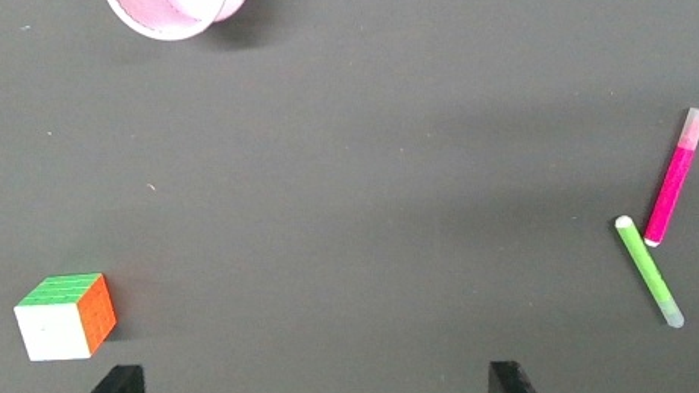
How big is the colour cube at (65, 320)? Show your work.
True size: about 8.2 cm
Edge pixels: (61, 277), (70, 360)
Apparent size = sqrt((70 - 61)^2 + (360 - 277)^2) = 83 px
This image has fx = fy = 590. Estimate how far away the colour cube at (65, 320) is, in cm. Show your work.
Depth = focal length * true size / apparent size = 590 * 8.2 / 83 = 58.3 cm
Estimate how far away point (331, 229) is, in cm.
56.8
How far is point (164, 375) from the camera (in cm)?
63.3
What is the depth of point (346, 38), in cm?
50.9
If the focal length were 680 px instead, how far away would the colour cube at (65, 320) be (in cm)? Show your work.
Depth = focal length * true size / apparent size = 680 * 8.2 / 83 = 67.2 cm
